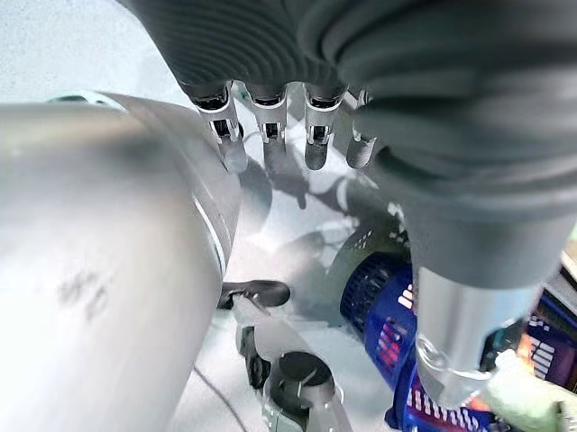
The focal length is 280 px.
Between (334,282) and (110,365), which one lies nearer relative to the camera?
(110,365)

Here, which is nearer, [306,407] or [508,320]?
[508,320]

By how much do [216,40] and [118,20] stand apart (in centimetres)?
67.0

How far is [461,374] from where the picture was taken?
0.296 ft

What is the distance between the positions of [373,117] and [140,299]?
10.5 cm

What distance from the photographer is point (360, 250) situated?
0.805 m

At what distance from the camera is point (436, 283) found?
0.258ft

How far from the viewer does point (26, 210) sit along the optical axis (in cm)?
8.7

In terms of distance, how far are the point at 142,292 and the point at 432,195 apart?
0.353 feet

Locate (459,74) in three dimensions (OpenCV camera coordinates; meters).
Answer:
(0.027, -0.027, 0.048)

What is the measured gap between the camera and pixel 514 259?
0.063 meters

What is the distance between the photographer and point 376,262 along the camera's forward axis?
0.657 m

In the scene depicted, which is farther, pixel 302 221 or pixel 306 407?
pixel 302 221

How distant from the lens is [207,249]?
15.2cm

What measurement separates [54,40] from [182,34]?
0.695 meters

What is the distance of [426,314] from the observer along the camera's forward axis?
8.7 cm

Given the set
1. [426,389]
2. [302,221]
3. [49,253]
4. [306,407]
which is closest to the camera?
[49,253]

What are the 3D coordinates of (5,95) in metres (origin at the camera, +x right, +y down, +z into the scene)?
(-0.553, -0.263, 0.532)

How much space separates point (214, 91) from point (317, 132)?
6.9 centimetres

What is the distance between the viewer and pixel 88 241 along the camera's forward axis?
98 millimetres

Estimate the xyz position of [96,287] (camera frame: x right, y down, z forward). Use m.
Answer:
(-0.068, 0.019, 0.098)

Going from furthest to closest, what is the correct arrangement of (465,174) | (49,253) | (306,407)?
(306,407) > (49,253) > (465,174)

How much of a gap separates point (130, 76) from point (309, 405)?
65.2 cm
